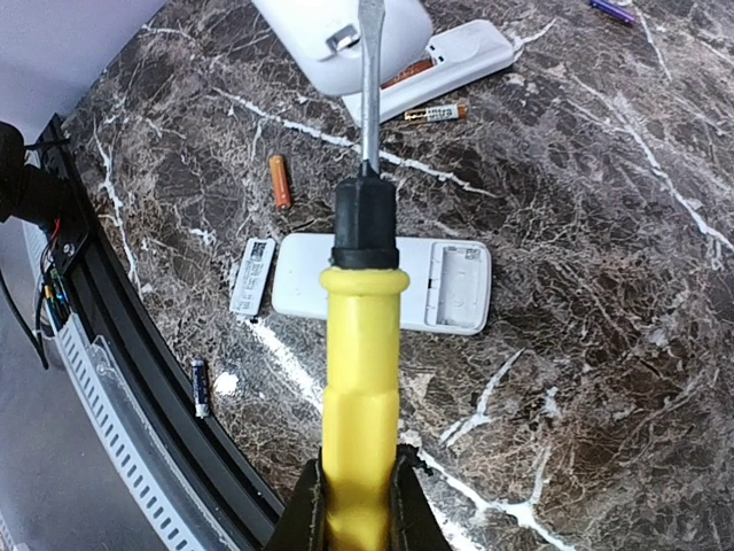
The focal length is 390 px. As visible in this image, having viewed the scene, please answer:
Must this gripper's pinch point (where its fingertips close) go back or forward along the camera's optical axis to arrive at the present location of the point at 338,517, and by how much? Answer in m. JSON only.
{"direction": "back", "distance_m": 0.027}

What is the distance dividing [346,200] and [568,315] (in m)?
0.18

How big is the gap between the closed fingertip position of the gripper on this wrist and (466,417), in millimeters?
139

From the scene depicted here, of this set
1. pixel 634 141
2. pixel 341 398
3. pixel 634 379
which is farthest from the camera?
pixel 634 141

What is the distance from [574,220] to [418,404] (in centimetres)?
14.8

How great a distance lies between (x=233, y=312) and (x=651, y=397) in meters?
0.28

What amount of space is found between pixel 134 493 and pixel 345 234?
328mm

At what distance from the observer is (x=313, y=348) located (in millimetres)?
250

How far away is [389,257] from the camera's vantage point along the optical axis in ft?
0.26

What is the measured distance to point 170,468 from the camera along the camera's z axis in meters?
0.26

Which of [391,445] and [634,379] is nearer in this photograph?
[391,445]

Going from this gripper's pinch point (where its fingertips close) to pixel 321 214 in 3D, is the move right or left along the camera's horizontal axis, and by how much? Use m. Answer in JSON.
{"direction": "left", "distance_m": 0.024}

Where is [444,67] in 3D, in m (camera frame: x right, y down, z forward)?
(0.062, -0.146, 0.244)

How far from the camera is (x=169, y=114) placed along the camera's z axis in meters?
0.35

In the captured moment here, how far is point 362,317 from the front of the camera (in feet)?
0.26

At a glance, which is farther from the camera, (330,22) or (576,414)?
(576,414)

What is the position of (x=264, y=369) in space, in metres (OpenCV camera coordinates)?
(-0.062, 0.063, 0.257)

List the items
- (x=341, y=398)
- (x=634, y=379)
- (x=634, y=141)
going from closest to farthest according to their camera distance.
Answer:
(x=341, y=398) → (x=634, y=379) → (x=634, y=141)

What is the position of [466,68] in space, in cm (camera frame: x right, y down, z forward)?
(7.7, -14.6, 24.3)

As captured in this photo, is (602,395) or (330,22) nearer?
(330,22)

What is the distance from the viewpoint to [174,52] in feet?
1.24

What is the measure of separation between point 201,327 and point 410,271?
16.3 cm

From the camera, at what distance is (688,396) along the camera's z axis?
17.2 centimetres

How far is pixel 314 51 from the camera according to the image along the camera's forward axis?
10.5cm

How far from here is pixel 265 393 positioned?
0.830ft

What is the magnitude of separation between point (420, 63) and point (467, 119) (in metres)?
0.05

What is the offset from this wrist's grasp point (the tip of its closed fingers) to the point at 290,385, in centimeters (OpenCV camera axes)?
(-4.3, 1.9, 15.6)
